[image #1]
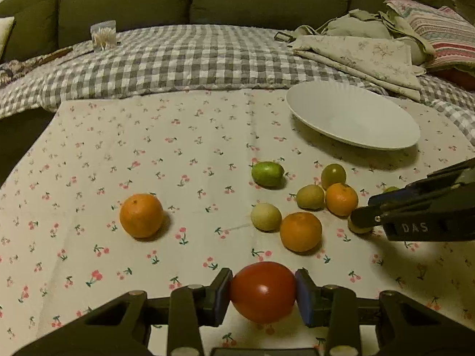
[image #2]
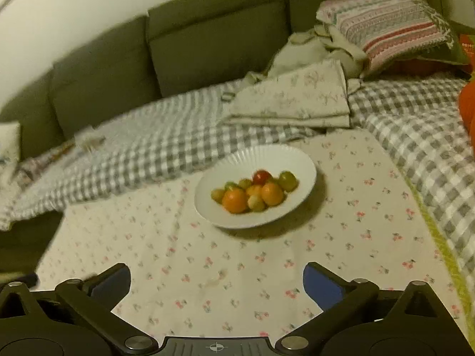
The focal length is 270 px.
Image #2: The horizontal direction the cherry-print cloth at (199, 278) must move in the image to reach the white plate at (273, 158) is right.
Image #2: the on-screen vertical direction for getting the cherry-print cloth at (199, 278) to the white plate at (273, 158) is up
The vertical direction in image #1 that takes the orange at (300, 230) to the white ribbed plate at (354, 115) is up.
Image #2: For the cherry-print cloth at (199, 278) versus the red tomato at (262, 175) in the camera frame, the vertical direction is down.
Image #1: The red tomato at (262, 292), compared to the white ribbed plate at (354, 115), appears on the left side in the image.
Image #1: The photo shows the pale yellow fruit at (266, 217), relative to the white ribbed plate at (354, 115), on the left.
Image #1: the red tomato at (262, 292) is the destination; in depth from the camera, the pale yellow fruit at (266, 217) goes closer
